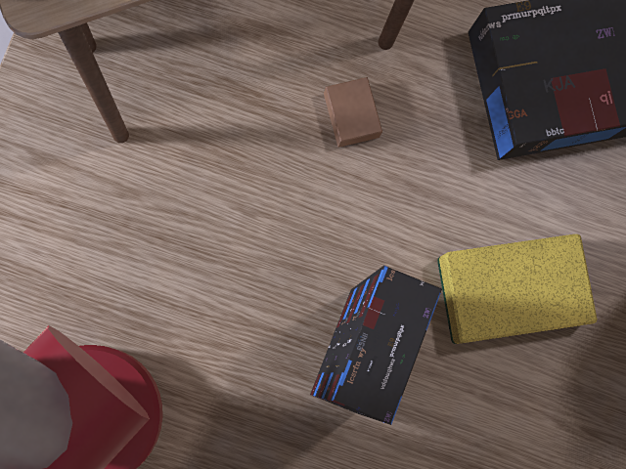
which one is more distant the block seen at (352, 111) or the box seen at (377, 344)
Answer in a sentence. Looking at the block seen at (352, 111) and the box seen at (377, 344), the one further back is the block.
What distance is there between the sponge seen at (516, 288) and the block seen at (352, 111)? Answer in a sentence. The straight-line distance between the sponge seen at (516, 288) and the block seen at (352, 111) is 19.2 cm.
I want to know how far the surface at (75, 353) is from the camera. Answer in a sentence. The range from the camera to the surface at (75, 353) is 53.9 cm.
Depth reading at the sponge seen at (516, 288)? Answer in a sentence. Seen from the camera, the sponge seen at (516, 288) lies at a depth of 73.9 cm.
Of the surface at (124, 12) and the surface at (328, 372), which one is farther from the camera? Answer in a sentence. Looking at the surface at (328, 372) and the surface at (124, 12), the one further back is the surface at (124, 12).
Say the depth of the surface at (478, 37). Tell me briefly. The surface at (478, 37) sits 77.4 cm from the camera.
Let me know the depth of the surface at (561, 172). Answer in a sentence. The camera is separated from the surface at (561, 172) by 78.9 cm.
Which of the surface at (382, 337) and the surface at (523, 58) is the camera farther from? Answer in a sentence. Between the surface at (382, 337) and the surface at (523, 58), the more distant from the lens is the surface at (523, 58).
